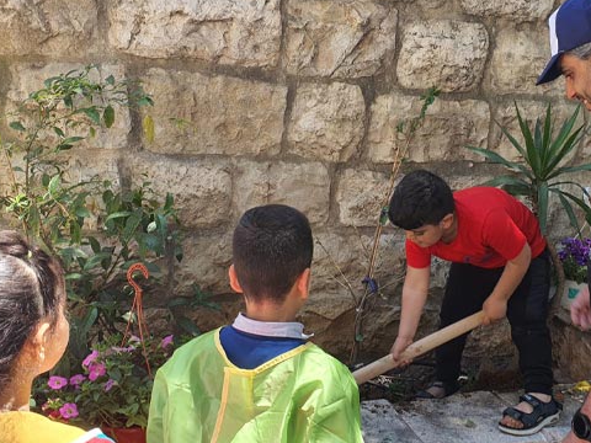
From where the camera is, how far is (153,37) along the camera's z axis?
272 centimetres

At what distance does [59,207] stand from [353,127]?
4.23 feet

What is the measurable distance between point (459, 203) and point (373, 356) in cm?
96

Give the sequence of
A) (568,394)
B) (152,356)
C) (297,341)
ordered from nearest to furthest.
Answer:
(297,341) → (152,356) → (568,394)

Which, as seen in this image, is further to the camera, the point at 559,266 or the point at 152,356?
the point at 559,266

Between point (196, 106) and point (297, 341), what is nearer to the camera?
point (297, 341)

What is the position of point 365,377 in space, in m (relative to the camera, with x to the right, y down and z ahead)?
(0.27, 0.61, 2.76)

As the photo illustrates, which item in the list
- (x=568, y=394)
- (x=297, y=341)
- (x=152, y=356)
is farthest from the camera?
(x=568, y=394)

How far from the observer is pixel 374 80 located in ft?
10.1

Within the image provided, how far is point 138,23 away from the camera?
2.70 metres

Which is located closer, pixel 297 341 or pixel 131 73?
pixel 297 341

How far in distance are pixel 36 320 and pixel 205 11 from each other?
1820mm

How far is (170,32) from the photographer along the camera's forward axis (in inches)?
108

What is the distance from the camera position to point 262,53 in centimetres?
287

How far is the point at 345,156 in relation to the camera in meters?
3.12

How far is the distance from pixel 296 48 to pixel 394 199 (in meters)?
0.78

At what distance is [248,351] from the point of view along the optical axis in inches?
66.6

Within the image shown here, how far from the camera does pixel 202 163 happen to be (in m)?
2.91

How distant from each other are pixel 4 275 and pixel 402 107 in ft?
7.33

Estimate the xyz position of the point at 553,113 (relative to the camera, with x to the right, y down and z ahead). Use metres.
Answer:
(1.27, -0.53, 3.40)

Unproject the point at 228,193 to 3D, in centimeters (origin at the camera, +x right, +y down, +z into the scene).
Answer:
(-28, -12, 296)

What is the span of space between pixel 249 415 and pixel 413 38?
200 cm

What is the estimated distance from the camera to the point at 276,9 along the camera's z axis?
2841 millimetres
